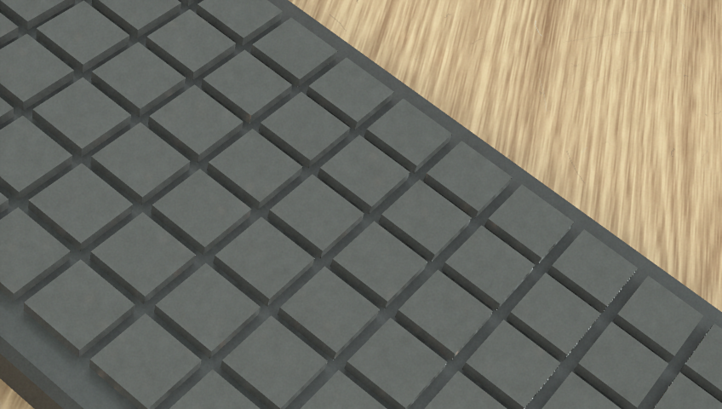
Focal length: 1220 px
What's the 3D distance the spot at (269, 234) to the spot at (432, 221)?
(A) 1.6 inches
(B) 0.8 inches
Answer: A
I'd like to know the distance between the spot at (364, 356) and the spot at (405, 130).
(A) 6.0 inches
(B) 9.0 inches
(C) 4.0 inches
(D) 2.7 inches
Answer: D
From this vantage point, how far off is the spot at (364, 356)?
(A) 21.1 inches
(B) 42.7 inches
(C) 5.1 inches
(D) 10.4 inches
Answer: D
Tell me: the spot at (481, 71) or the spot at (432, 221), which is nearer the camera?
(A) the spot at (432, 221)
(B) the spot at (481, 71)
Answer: A
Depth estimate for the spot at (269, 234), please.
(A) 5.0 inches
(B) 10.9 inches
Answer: B
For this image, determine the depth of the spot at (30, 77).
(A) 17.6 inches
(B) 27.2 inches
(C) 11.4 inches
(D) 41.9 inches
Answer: C
